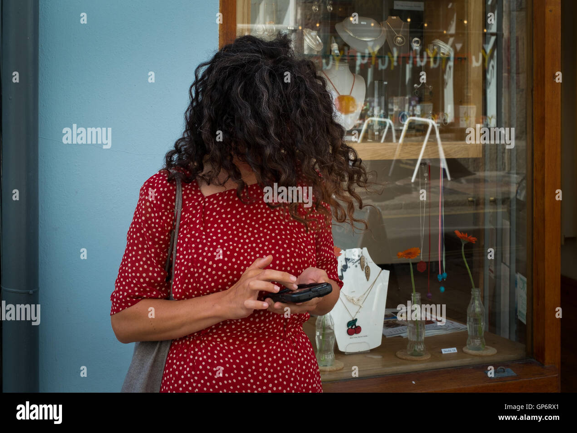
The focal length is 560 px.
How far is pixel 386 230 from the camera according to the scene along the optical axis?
266 centimetres

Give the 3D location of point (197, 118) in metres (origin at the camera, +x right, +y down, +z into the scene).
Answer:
(-0.21, -0.23, 1.31)

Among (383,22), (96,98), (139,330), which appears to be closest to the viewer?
(139,330)

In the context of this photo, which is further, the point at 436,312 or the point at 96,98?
the point at 436,312

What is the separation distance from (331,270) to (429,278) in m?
1.32

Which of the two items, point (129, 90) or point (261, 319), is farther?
point (129, 90)

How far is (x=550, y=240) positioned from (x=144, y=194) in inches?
79.3

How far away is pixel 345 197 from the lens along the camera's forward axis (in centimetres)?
149

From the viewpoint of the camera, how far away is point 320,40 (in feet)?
8.14

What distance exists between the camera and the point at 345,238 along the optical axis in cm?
250

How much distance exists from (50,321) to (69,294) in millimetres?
117

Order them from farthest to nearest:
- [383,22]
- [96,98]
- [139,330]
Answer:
[383,22]
[96,98]
[139,330]

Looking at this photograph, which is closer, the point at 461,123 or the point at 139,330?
the point at 139,330

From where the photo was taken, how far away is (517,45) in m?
2.65

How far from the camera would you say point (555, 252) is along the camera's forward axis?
2.57 metres

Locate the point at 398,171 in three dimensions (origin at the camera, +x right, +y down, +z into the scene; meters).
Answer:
(0.52, -0.21, 2.68)

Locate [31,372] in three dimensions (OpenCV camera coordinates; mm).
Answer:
(-891, 540, 1946)

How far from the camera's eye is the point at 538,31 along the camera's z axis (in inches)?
100

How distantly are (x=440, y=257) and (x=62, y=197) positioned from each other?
1.72 m

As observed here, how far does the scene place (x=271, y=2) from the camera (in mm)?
2285

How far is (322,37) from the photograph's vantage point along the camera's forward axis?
8.14 ft

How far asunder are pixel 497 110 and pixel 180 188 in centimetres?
196

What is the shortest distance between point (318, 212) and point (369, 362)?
1.24m
